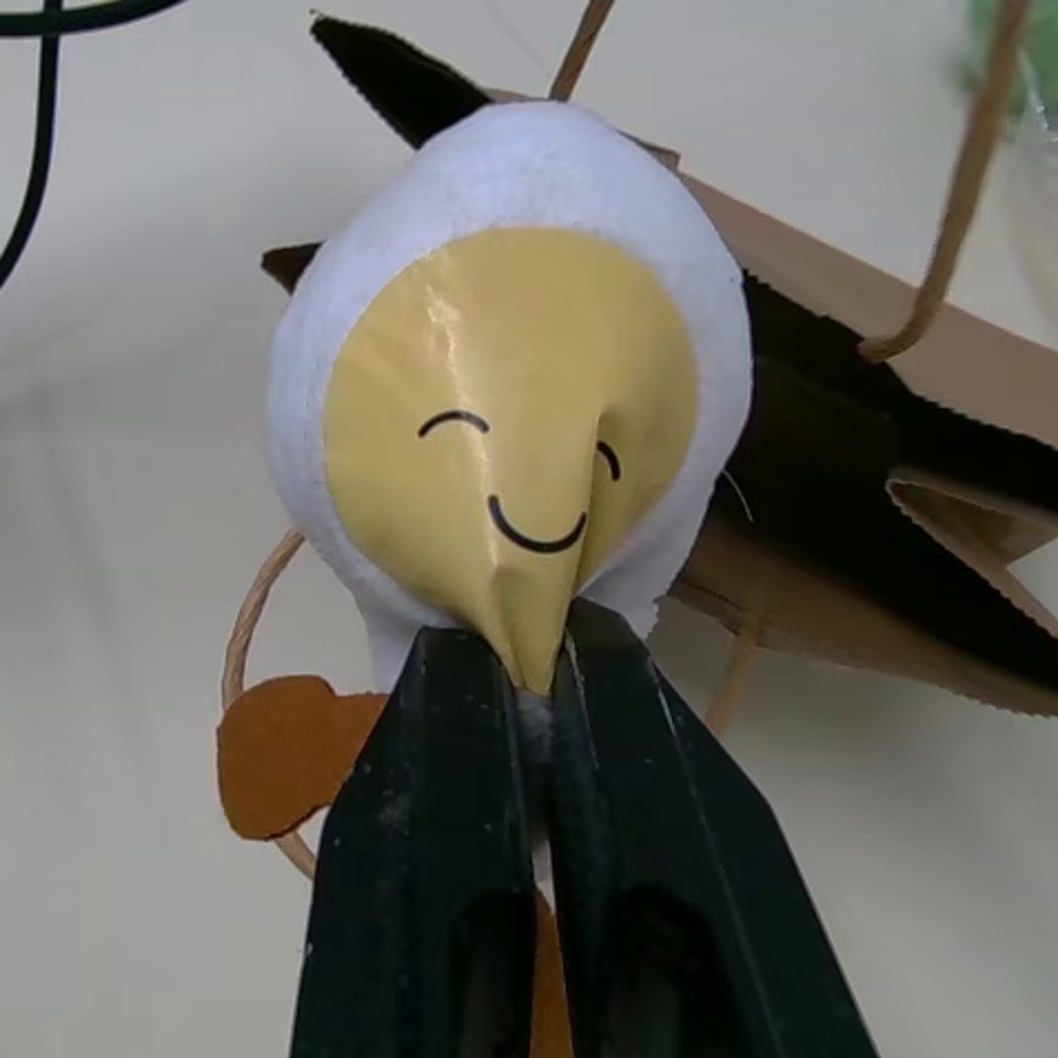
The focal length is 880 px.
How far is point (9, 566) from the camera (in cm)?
29.1
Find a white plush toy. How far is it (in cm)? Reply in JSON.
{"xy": [511, 398], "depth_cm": 8.2}
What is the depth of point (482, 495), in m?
0.08
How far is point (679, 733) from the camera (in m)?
0.07
